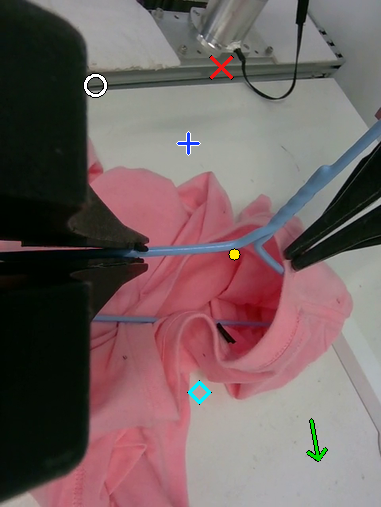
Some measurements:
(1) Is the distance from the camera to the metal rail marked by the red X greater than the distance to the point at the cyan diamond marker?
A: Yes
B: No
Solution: A
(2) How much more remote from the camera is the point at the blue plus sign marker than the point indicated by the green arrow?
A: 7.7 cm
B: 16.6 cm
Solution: A
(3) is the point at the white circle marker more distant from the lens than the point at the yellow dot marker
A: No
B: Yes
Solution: B
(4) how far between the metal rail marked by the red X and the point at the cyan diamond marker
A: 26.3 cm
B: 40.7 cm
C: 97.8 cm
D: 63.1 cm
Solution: B
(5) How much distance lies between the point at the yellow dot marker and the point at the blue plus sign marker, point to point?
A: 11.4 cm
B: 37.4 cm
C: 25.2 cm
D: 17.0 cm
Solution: D
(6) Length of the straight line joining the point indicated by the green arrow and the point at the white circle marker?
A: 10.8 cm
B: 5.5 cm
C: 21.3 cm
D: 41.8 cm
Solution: D
